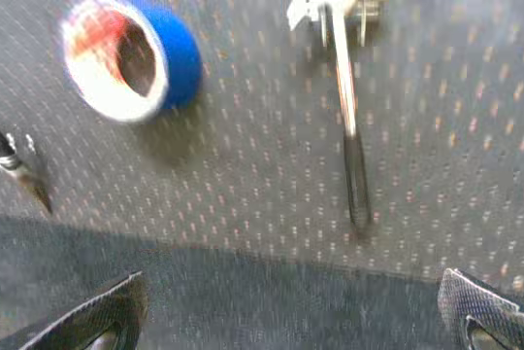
### Find the depth of the pliers at pixel (14, 160). (in cm) A rough figure will do. Spell it out.
thirty-six centimetres

### Which way should the end effector shift to line up with the pliers at pixel (14, 160), left or right?
left

